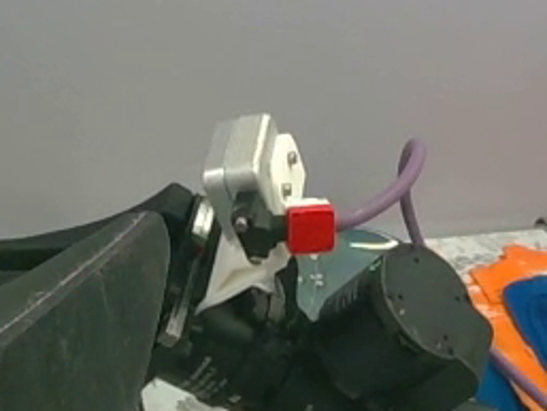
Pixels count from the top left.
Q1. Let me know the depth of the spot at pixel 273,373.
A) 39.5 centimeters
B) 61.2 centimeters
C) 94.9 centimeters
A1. A

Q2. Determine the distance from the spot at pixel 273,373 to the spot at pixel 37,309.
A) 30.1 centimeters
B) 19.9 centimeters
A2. A

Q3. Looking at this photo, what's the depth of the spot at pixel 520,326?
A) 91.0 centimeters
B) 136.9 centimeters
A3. A

